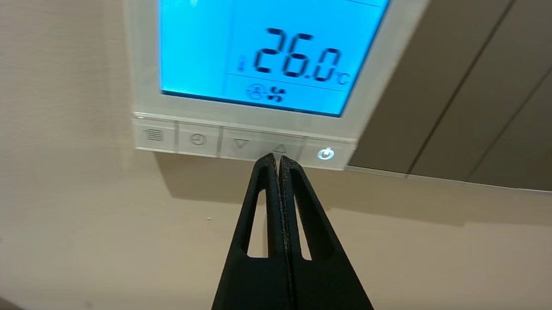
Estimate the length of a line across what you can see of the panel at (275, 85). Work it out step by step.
Actual size ≈ 8.4 cm
Endpoints: (134, 85), (385, 85)
Size in pixels = 385 − 134 = 251 px
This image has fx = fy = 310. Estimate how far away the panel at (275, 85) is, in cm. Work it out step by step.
Depth = focal length × actual size / size in pixels = 310 × 8.4 / 251 = 10.4 cm
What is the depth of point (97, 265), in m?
0.203
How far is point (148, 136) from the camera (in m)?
0.113
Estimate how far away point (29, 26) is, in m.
0.102
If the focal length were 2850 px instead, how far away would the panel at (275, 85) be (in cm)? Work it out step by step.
Depth = focal length × actual size / size in pixels = 2850 × 8.4 / 251 = 95.4 cm
